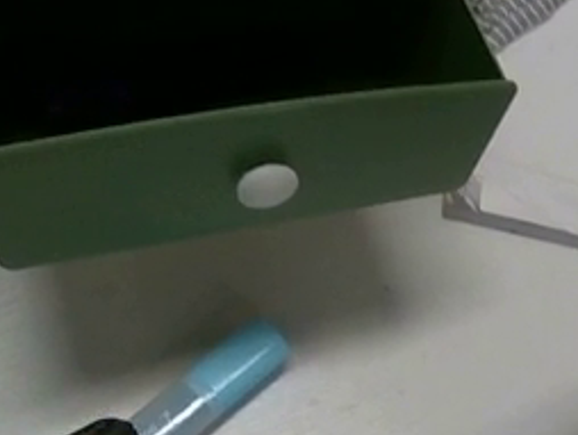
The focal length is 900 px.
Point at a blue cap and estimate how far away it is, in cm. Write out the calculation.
Position in the image: (253, 356)
Endpoints: (203, 396), (280, 336)
Apparent size = sqrt((280 - 203)^2 + (396 - 336)^2) = 98 px
Physical size ≈ 4.3 cm
Depth = focal length * physical size / apparent size = 900 * 4.3 / 98 = 39.5 cm
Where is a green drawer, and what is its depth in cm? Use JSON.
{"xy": [121, 94], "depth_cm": 34.1}
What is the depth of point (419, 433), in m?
0.406
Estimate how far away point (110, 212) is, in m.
0.298
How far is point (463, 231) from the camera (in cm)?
46.0
